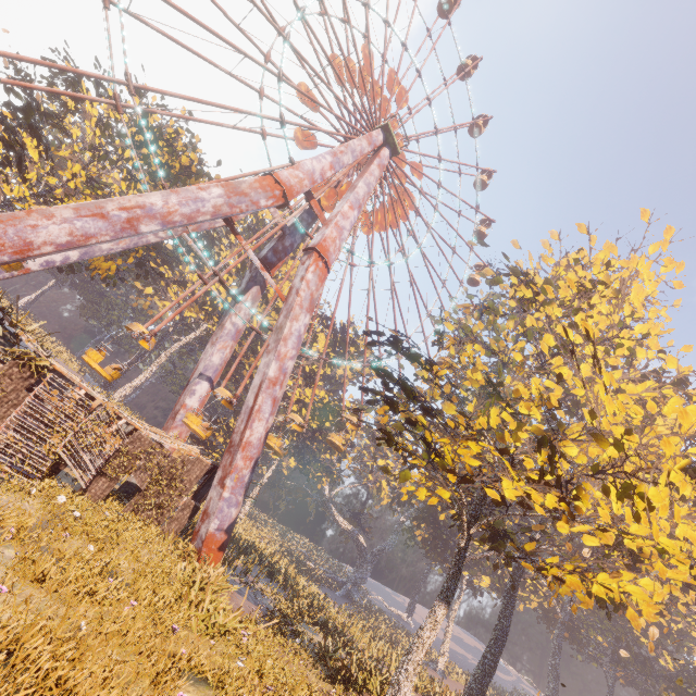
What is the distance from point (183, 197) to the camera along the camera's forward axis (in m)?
13.7

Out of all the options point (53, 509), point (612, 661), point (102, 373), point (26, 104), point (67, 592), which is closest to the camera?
point (67, 592)

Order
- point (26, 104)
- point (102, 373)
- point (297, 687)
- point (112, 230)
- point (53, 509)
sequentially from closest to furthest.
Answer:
1. point (297, 687)
2. point (53, 509)
3. point (112, 230)
4. point (102, 373)
5. point (26, 104)

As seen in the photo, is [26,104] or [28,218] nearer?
[28,218]

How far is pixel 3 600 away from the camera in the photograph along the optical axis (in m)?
6.32

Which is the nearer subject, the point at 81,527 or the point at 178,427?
the point at 81,527

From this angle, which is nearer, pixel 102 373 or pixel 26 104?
pixel 102 373

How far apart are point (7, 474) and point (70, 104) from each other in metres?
24.1

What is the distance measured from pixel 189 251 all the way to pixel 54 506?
126ft

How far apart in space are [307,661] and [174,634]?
791 centimetres

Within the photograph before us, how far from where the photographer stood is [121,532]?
12039 mm

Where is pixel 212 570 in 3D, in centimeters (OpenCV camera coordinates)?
(-559, 918, 1436)

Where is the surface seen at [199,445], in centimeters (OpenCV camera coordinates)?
(-1550, 1016, 3634)

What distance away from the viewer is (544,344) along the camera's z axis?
1080 centimetres

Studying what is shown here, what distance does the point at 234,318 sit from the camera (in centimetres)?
2275

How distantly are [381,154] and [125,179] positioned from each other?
18572mm

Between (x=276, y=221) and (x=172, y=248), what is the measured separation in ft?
108

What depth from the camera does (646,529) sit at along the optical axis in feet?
34.3

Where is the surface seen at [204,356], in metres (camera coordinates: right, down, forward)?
(-9.21, 0.53, 22.41)

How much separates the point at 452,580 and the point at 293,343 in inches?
473

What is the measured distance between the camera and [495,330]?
15.0 m

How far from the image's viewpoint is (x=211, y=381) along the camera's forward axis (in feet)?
72.8

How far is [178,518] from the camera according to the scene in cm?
1648
